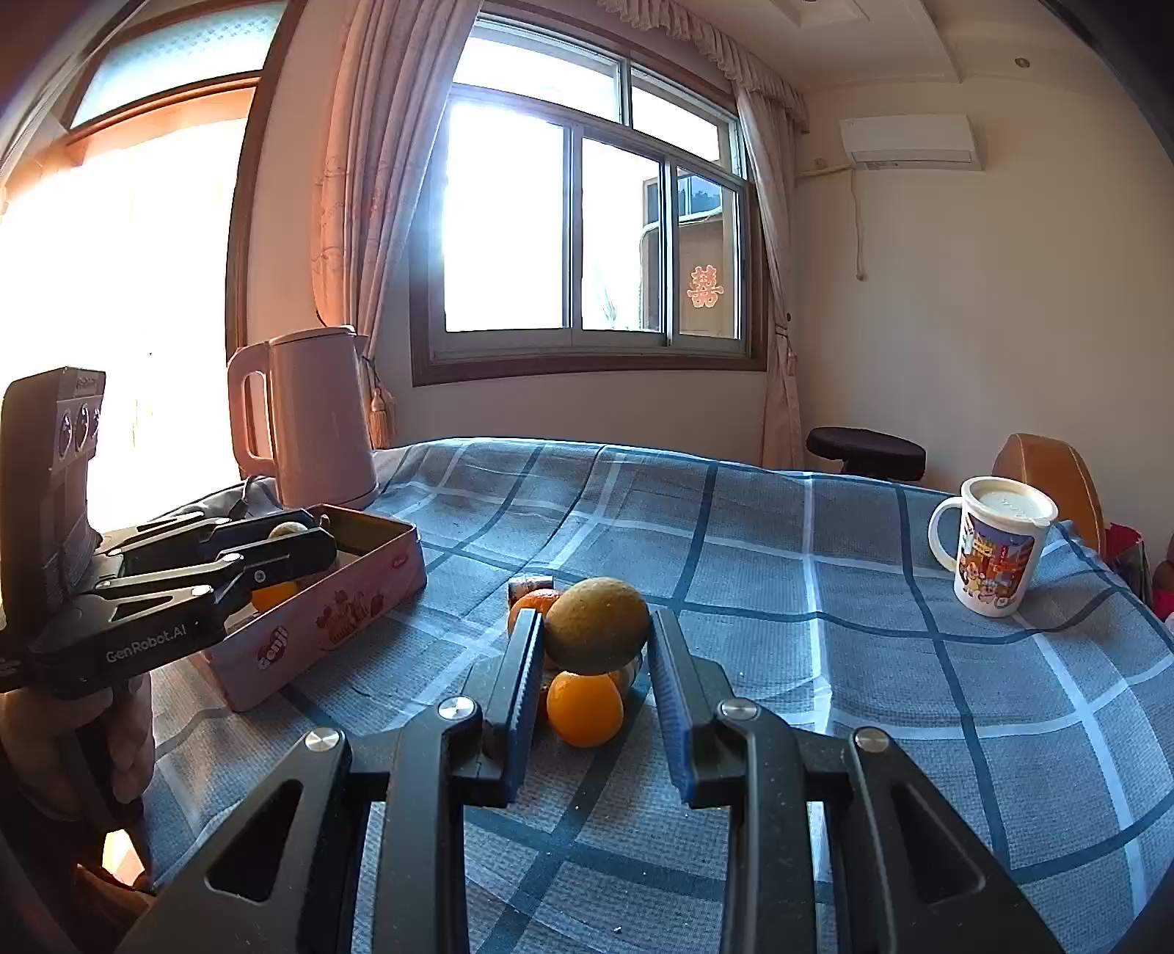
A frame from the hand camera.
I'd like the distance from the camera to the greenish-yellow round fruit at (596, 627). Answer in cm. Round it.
approx. 11 cm
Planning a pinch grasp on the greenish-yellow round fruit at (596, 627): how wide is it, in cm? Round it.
approx. 3 cm
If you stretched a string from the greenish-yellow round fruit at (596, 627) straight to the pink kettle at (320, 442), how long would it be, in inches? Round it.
approx. 19 in
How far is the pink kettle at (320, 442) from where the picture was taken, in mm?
approx. 465 mm
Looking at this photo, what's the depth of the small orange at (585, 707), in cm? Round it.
approx. 19 cm
